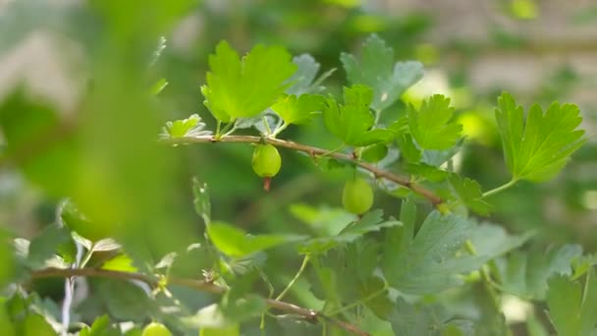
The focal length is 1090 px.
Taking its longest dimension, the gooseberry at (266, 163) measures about 2 cm.
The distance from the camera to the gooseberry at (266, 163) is 45 cm.
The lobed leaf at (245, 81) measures 4 cm across.
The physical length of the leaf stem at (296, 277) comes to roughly 2 cm.
